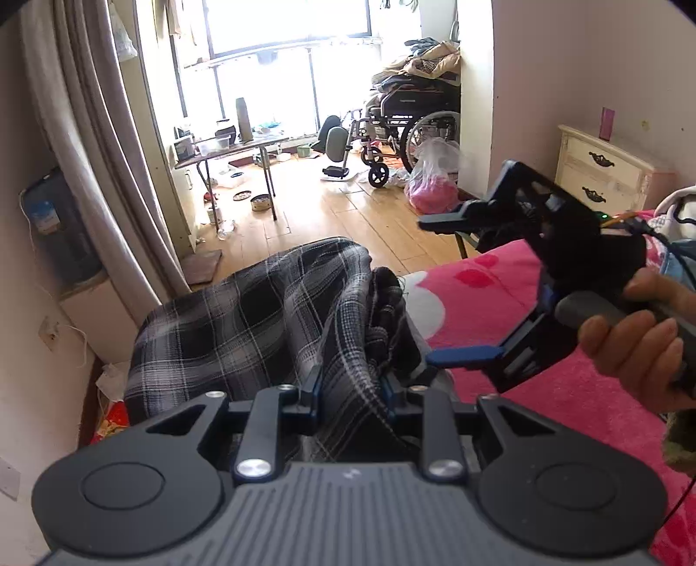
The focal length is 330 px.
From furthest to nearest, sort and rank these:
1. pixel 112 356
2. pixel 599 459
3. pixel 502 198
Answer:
1. pixel 112 356
2. pixel 502 198
3. pixel 599 459

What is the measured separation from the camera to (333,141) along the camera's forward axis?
176.8 cm

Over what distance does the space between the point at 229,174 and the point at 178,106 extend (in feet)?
2.30

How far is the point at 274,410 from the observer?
0.08 m

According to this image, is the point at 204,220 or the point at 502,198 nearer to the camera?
the point at 502,198

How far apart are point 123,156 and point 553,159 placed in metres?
1.89

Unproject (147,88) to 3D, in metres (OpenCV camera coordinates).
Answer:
(-0.828, -0.851, 0.940)

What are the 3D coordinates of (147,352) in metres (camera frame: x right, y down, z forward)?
(-0.180, 0.051, 0.247)

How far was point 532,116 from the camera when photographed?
119.9 cm

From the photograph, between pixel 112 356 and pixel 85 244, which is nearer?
pixel 85 244

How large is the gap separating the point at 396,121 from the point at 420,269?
3.099ft

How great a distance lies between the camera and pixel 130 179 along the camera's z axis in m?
0.84

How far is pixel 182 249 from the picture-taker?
1.43 m

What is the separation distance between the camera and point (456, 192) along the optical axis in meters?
1.58

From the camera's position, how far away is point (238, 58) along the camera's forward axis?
5.992ft

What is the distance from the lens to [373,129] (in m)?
1.72

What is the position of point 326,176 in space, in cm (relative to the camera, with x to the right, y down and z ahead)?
(-15.0, -78.6, 205.7)

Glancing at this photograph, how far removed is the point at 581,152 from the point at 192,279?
73.83 inches

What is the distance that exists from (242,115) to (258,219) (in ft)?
1.95

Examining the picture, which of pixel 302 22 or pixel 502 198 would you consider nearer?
pixel 502 198

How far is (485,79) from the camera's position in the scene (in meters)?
1.14

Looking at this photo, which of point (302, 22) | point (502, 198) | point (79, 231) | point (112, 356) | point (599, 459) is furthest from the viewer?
point (302, 22)

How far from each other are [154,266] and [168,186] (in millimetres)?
432
